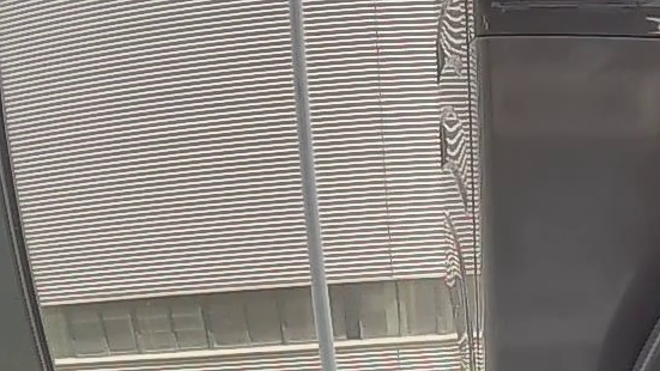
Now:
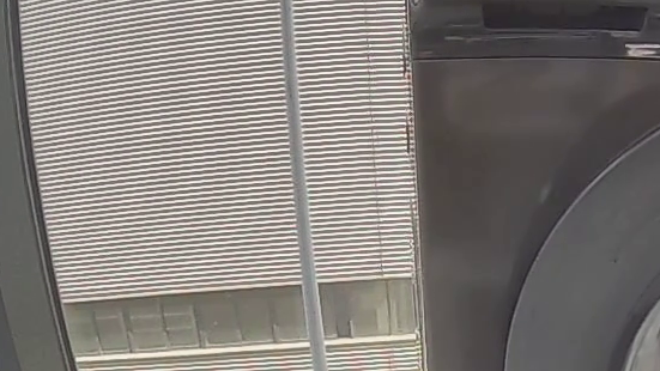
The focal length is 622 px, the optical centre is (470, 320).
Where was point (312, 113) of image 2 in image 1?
[320, 111]
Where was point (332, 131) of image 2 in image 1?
[340, 130]
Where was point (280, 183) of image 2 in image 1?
[290, 183]
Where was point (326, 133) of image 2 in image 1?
[335, 132]
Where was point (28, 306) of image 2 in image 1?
[6, 333]
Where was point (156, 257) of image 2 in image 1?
[148, 277]
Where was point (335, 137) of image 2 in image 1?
[344, 136]
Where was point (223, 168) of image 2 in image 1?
[222, 175]
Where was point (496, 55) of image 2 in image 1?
[599, 32]
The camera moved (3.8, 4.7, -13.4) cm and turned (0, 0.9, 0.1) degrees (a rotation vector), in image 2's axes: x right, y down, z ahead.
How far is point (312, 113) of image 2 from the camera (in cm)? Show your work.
Match in image 1: (320, 111)
Lens distortion: too large to triangulate
Depth ≈ 103.4 cm
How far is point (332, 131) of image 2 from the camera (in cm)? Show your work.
Match in image 1: (340, 130)
Lens distortion: too large to triangulate
Depth ≈ 104.8 cm
